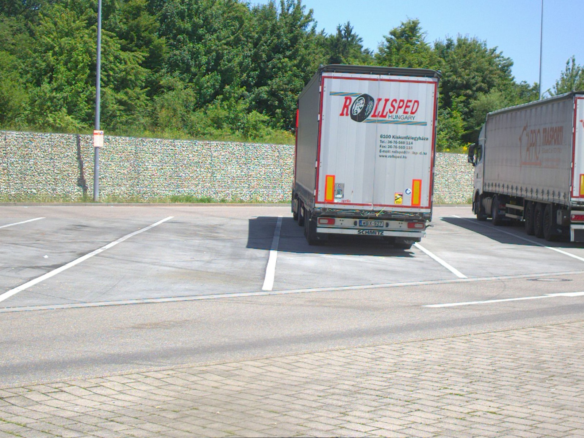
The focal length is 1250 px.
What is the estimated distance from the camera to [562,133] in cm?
3437

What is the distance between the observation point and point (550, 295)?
18581 mm

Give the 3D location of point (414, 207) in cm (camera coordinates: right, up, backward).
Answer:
(263, 24, -2678)

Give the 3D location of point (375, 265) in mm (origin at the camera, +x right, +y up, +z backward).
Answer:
(1611, -892, -24089)

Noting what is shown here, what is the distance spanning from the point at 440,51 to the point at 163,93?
2061 centimetres

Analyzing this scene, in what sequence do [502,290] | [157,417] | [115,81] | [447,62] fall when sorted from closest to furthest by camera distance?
[157,417] < [502,290] < [115,81] < [447,62]

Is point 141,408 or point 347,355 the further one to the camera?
point 347,355

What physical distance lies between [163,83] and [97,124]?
598cm

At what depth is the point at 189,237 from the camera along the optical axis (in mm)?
29709

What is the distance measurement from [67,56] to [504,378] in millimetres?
44531

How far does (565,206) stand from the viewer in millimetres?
34248

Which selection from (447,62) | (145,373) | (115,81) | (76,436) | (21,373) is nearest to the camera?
(76,436)

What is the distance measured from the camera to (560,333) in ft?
39.9

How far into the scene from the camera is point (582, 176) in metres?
31.6

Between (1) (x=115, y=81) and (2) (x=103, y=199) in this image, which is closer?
(2) (x=103, y=199)

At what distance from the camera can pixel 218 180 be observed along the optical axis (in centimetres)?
5294

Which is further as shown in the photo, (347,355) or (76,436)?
(347,355)

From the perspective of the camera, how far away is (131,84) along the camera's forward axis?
53.1 metres

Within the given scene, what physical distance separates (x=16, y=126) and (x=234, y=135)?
1160 cm

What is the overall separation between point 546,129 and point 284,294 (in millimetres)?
19857

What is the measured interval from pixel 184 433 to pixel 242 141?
4722 cm

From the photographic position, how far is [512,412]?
8.11 meters

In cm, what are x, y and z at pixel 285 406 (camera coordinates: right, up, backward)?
(-4, -120, -807)
